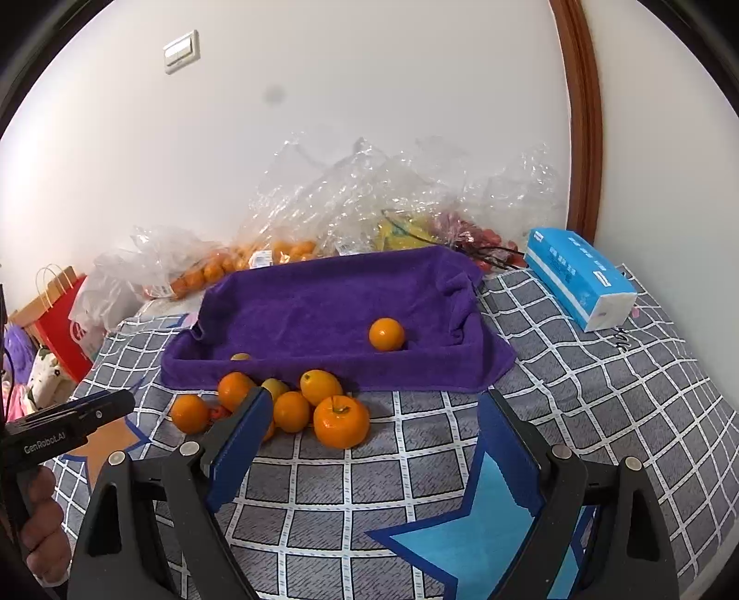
* **the spot at column 348, row 317 depth:** 33.9 centimeters
* **depth reading for the spot at column 451, row 168:** 33.4 centimeters
* **range to the spot at column 582, row 364:** 21.7 centimeters
* **distance from camera to the spot at column 507, row 424:** 8.1 centimeters
* **the spot at column 164, row 433-to-spot at column 208, row 356 depth gap:** 9.0 centimeters
* **depth at the spot at column 158, row 159:** 41.4 centimeters
